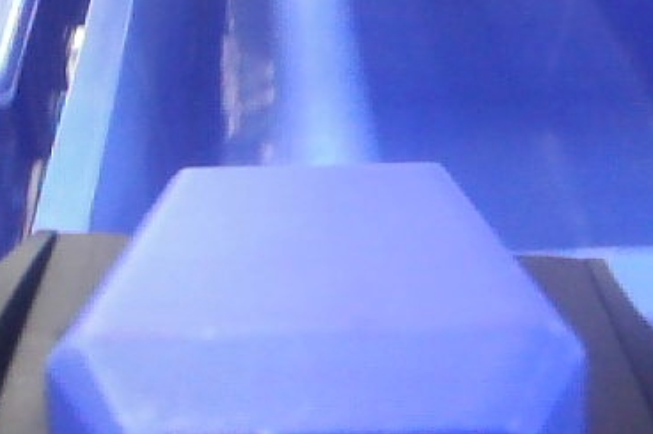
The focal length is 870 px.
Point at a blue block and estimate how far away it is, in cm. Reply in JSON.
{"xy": [314, 364], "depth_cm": 6.7}
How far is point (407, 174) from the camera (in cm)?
10.9
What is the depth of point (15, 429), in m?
0.083
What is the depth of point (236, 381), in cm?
6.5
